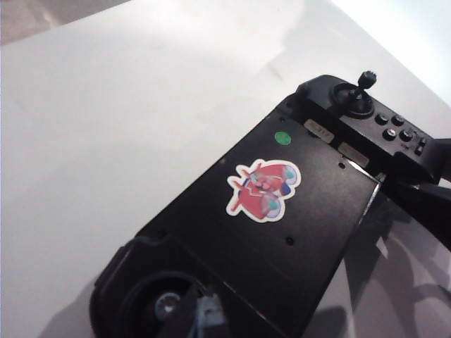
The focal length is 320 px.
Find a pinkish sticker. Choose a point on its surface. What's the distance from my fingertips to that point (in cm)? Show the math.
Where the fingertips would meet: pixel (200, 298), depth ≈ 9.5 cm
Pinkish sticker: pixel (261, 189), depth ≈ 17.5 cm
Ahead = object depth − fingertip depth = 17.5 − 9.5 = 8.0 cm
Right of the fingertips ≈ 2.6 cm
Down from the fingertips ≈ -2.7 cm
Total distance = √(ahead² + right² + down²) = √(8.0² + 2.6² + (-2.7)²) = 8.8 cm
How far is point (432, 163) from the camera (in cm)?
20.8
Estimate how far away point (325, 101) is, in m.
0.214
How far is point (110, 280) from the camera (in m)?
0.123
